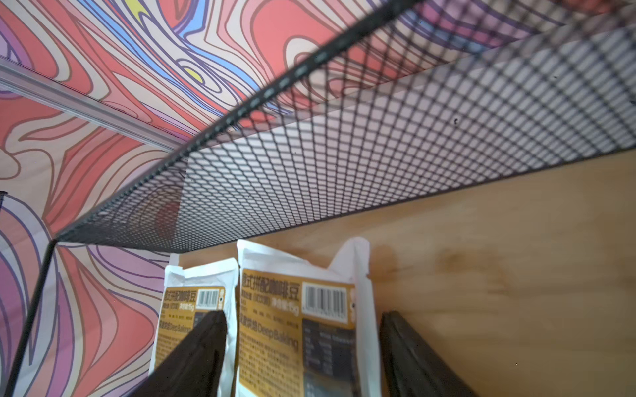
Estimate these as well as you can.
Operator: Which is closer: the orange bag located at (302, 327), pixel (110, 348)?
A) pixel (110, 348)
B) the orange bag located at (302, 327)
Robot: B) the orange bag located at (302, 327)
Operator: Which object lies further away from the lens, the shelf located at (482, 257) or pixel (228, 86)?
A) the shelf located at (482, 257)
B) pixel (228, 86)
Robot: B) pixel (228, 86)
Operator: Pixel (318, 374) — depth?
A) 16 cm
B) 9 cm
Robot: B) 9 cm
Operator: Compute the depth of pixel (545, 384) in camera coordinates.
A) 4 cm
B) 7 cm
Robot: B) 7 cm
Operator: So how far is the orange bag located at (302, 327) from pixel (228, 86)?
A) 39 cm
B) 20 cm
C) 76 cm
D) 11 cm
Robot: A) 39 cm
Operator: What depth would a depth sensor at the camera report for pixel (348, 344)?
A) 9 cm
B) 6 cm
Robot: A) 9 cm
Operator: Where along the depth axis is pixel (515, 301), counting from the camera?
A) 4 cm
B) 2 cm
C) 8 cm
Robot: C) 8 cm
